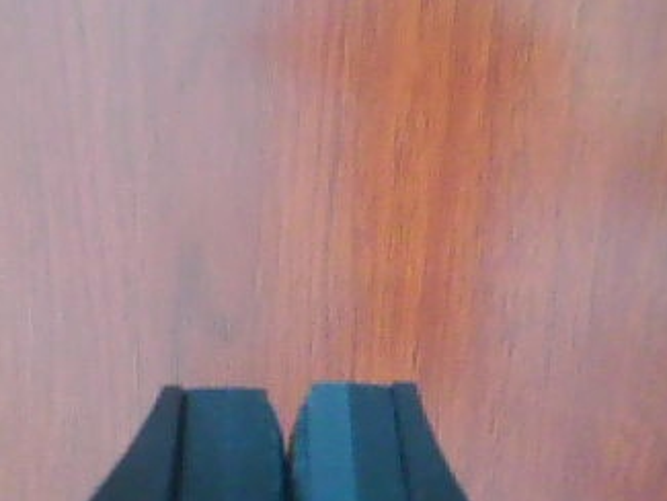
measured depth of the point at 327,81 ... 10.7 inches
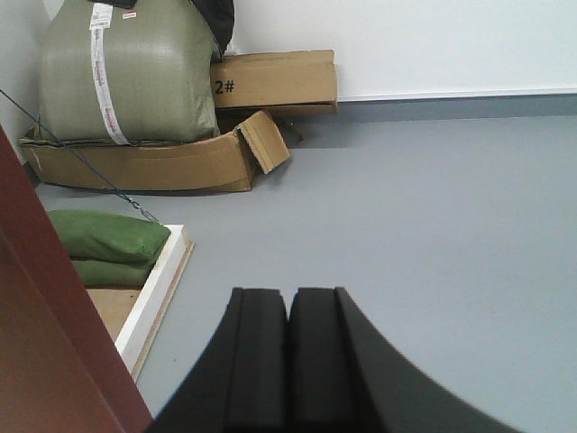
measured depth of the point at 324,235 ... 59.9 inches
